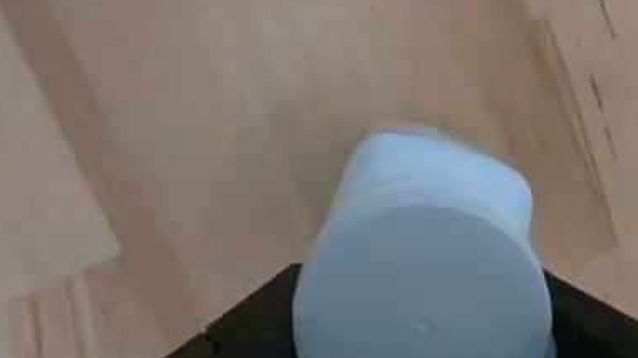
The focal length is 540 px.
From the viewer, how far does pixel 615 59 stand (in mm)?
151

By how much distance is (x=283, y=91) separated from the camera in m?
0.160

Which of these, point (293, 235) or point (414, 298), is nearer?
point (414, 298)

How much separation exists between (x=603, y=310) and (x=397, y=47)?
0.099 meters

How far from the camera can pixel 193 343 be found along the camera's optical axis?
72 millimetres

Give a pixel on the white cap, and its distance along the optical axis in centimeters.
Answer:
(424, 310), 7.6 centimeters

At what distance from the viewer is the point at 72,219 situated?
0.169 meters

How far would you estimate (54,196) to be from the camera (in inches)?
6.64

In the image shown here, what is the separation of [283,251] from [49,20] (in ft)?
0.310

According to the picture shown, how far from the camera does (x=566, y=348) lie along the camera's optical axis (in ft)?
0.252

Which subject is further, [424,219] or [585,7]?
[585,7]

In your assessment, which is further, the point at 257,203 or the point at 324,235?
the point at 257,203

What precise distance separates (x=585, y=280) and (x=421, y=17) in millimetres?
94

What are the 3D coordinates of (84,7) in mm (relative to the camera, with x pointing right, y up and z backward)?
(-66, 49, -162)

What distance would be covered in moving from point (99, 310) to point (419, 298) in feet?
0.418

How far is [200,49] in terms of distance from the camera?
0.526ft

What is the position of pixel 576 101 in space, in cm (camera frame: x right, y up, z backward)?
(7.6, 2.3, -15.3)

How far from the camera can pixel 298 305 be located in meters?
0.081
